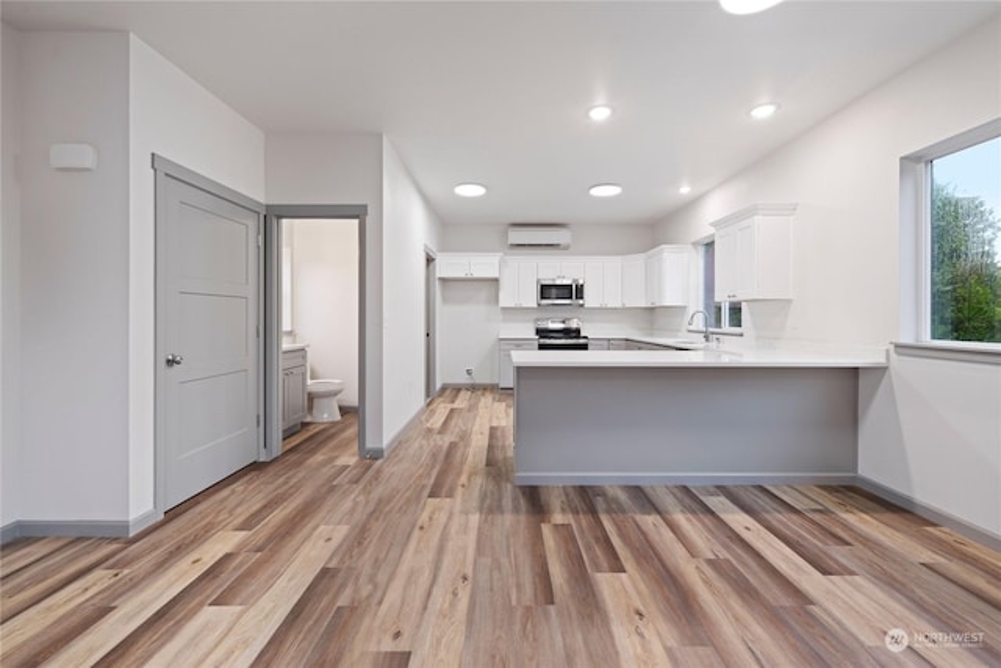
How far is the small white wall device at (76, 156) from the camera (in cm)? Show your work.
Edges: (48, 156), (97, 157)
True size ≈ 24.3 cm
Size in pixels = √((97 − 48)² + (157 − 156)²) = 49 px
Focal length ≈ 480 px
Distance = focal length × true size / size in pixels = 480 × 24.3 / 49 = 238.0 cm
